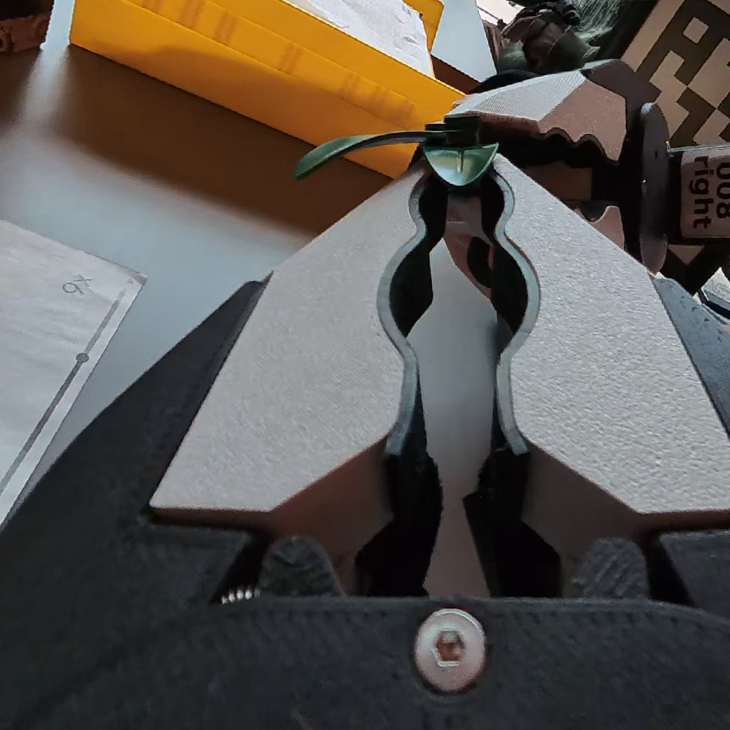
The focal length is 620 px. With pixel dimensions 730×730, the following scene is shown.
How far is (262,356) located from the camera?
0.088m

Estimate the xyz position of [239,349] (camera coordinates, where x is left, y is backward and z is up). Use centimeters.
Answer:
(1.6, -9.0, 0.4)

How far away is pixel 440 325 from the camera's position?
433 millimetres

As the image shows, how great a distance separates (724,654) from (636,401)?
0.029m

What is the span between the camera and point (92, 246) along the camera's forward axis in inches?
13.36

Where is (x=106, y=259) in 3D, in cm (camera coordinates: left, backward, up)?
(12.8, -33.9, 6.0)

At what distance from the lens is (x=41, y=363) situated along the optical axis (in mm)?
295

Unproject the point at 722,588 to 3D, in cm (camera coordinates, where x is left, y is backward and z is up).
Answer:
(-3.4, -5.9, -2.0)

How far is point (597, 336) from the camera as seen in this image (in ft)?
0.269

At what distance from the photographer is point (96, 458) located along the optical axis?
3.16 inches

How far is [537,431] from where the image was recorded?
74 millimetres

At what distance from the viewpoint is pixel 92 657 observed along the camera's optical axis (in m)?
0.065

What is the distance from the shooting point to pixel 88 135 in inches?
15.00
